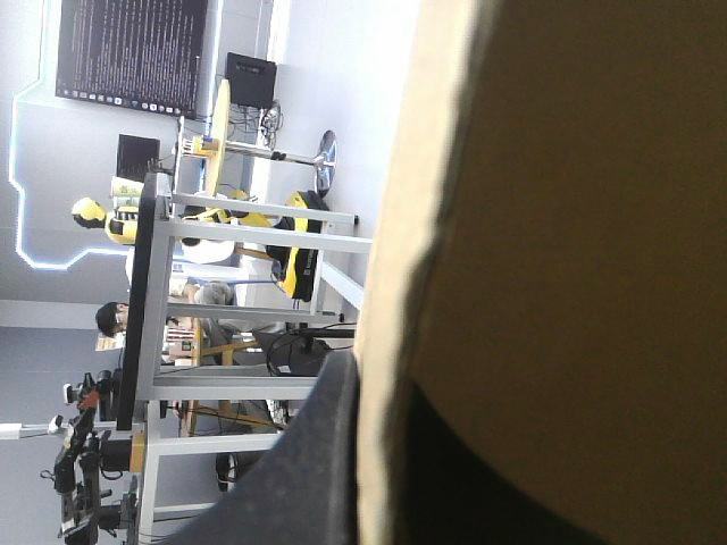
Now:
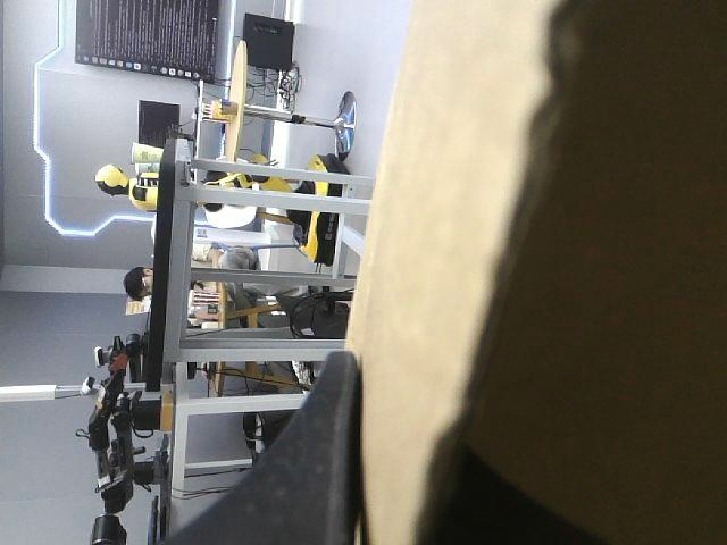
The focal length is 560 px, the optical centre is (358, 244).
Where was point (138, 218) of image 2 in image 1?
[112, 252]
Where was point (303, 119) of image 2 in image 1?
[284, 156]
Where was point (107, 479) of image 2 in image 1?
[71, 523]
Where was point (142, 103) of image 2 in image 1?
[122, 138]
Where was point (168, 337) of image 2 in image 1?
[142, 374]
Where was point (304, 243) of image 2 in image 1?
[283, 279]
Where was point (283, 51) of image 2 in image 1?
[265, 90]
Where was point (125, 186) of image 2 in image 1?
[102, 220]
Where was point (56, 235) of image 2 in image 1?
[27, 269]
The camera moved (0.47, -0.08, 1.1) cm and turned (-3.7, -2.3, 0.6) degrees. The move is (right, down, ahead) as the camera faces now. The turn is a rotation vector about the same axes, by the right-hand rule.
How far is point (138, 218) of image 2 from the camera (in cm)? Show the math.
Match in image 1: (112, 252)
Lens distortion: small
With the camera's turn undone = (112, 252) rotated by (3.7, 2.3, -0.6) degrees = (138, 218)
Shift in x = 138 − 138 = 0 px, too small to triangulate
Estimated depth ≈ 540.7 cm
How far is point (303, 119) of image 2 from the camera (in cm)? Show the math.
Match in image 1: (284, 156)
Lens distortion: small
With the camera's turn undone = (284, 156) rotated by (3.7, 2.3, -0.6) degrees = (305, 120)
Shift in x = 305 − 303 = 2 px, too small to triangulate
Estimated depth ≈ 361.6 cm
